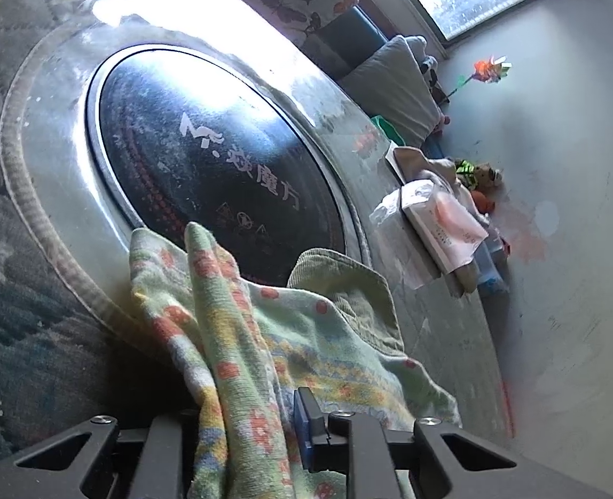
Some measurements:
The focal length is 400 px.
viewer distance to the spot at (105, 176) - 17.1 cm
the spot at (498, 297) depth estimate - 174.9 cm
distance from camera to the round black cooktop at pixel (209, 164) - 24.0 cm
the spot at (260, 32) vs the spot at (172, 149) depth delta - 22.4 cm
